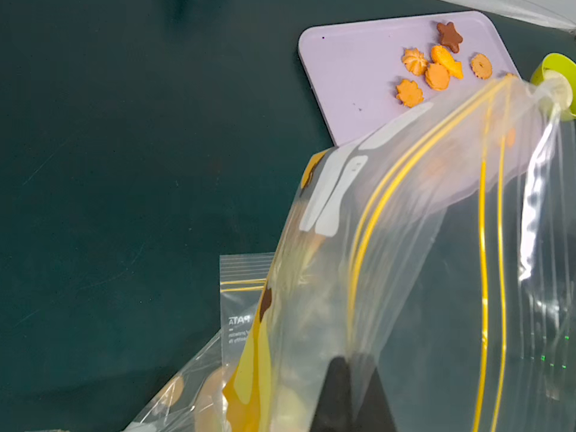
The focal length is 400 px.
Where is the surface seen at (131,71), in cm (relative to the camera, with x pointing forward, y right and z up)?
(44.0, -16.2, 14.6)

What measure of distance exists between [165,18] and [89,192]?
0.676 feet

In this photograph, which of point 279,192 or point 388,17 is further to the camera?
point 388,17

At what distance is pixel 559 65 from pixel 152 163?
2.082ft

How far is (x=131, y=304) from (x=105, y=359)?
0.042 metres

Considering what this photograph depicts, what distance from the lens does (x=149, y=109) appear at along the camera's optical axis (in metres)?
0.435

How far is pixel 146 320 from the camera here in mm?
390

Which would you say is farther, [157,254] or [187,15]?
[187,15]

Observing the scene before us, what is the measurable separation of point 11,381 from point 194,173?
0.673 feet

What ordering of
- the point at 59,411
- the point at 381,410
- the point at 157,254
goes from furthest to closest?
the point at 157,254, the point at 59,411, the point at 381,410

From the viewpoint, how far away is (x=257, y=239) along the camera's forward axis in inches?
16.96

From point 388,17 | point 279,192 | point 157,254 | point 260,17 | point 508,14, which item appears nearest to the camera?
point 157,254

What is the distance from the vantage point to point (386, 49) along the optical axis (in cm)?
54.4

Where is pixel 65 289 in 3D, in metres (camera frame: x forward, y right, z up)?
(0.380, -0.182, -0.054)

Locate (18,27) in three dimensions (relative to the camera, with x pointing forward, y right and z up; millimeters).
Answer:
(423, -263, 179)

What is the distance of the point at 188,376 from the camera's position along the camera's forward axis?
1.252 feet

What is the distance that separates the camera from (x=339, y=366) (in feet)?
0.301

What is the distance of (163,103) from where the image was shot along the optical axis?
44.1cm

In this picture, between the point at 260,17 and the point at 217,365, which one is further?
the point at 260,17

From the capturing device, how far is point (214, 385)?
0.378m

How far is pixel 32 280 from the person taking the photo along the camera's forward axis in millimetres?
377

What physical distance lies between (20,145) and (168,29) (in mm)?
184

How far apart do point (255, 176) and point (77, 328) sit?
19.8 centimetres
